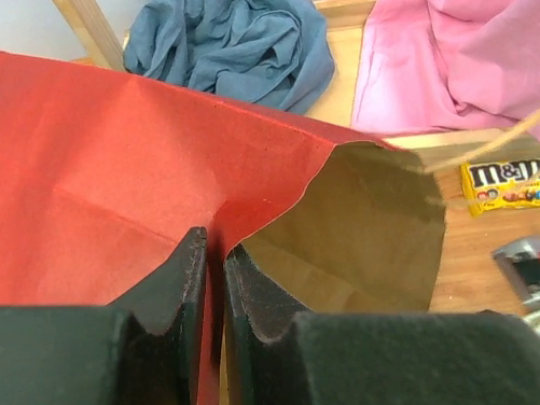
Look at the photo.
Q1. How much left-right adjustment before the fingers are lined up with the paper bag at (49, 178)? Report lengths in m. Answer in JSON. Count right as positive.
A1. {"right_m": -0.077}

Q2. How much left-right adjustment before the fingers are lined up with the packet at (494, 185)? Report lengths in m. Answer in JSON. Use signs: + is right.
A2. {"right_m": 0.299}

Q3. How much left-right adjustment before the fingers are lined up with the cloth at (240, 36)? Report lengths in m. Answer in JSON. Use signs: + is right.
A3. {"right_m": 0.023}

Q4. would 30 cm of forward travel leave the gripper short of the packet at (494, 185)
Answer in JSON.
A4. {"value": false}

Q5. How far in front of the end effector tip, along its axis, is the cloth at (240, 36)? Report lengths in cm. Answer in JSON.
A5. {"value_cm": 37.4}

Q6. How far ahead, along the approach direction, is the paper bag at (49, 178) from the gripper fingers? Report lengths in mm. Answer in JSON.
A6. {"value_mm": 46}

